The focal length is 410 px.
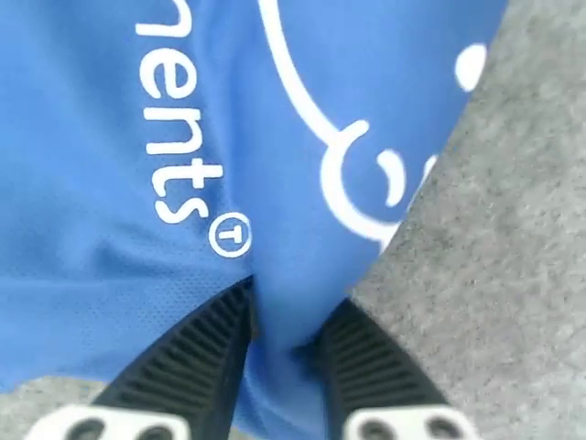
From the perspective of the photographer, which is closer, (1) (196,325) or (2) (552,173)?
(1) (196,325)

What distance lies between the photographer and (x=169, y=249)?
0.130 m

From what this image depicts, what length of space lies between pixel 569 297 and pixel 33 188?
206 mm

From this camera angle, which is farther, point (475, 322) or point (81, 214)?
point (475, 322)

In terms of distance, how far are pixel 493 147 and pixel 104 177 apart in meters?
0.132

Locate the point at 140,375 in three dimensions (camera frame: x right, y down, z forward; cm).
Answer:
(-3.3, 3.1, 8.4)

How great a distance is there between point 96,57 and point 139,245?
5.5cm

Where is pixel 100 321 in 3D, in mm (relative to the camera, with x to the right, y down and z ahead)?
(-65, 33, 134)

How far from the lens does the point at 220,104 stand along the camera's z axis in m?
0.117

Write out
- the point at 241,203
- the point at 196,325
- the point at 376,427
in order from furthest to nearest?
the point at 241,203
the point at 196,325
the point at 376,427

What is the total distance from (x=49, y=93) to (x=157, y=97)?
0.029m

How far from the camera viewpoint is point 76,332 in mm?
133

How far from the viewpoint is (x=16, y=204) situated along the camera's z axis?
123mm

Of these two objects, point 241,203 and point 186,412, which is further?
point 241,203

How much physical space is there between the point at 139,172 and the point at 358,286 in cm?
8.8

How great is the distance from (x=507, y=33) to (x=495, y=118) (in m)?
0.028

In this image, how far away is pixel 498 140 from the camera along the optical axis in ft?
0.493

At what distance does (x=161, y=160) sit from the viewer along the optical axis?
12.3cm

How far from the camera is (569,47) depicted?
0.472 feet

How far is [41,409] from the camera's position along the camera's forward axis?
154 mm

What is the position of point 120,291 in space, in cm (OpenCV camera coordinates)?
(-5.8, 2.3, 13.3)

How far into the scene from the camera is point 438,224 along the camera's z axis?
15.7cm

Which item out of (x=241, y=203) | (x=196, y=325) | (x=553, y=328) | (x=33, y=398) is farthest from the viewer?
(x=553, y=328)
